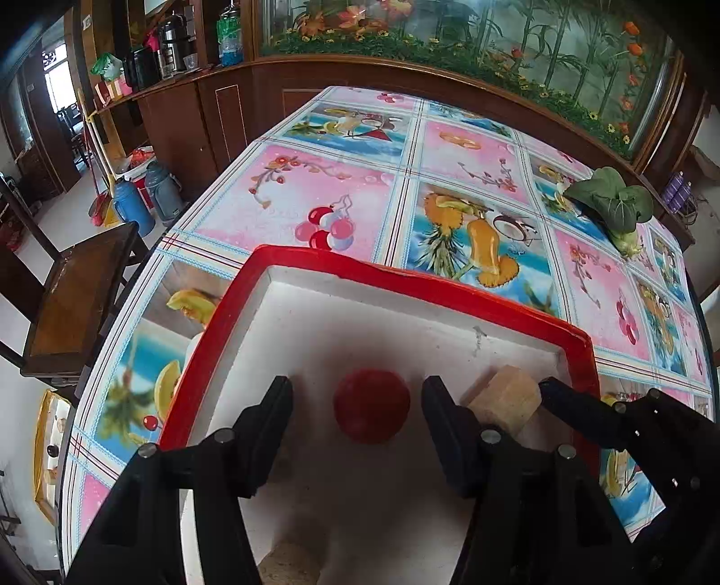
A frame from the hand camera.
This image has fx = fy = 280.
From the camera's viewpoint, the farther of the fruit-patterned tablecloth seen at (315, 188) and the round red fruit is the fruit-patterned tablecloth.
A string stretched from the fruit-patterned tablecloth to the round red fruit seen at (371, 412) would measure 17.0 cm.
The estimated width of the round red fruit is 3.0 cm.
